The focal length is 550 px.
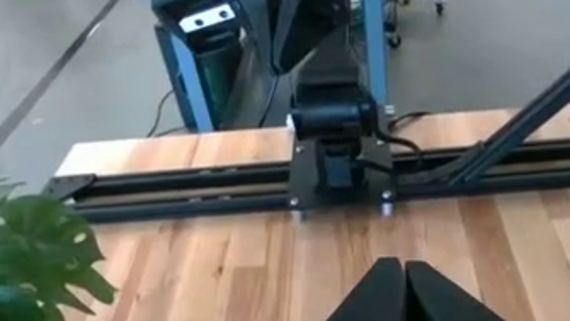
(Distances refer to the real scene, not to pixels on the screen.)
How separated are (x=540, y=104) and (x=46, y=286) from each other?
0.485 m

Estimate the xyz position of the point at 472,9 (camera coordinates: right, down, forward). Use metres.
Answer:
(1.094, -0.881, 3.162)

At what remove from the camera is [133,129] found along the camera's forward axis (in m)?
2.632

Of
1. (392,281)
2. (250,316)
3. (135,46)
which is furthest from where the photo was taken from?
(135,46)

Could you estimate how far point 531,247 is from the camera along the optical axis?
54.7cm

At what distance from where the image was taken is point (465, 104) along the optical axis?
237.2 cm

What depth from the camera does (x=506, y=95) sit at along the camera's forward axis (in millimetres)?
2384

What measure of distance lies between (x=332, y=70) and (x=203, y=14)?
0.216 m

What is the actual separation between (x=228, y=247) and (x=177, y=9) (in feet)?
1.000

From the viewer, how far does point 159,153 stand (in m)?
0.809

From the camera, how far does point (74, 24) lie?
3920mm

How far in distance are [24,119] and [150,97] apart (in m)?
0.627

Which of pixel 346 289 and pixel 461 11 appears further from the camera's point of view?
pixel 461 11

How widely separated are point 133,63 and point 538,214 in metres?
2.946

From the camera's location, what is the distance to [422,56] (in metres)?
2.784

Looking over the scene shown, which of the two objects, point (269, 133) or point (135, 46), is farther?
point (135, 46)

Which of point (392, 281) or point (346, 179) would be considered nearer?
point (392, 281)

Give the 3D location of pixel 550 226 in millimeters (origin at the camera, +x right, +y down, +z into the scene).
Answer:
(288, 71, 564)

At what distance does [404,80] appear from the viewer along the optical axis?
262.2cm

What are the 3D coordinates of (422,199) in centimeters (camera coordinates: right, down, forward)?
(16.4, 4.6, 63.7)

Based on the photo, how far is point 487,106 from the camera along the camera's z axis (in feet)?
7.643

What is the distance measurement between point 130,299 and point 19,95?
2.868 m

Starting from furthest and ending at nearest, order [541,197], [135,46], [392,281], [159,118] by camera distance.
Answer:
[135,46], [159,118], [541,197], [392,281]
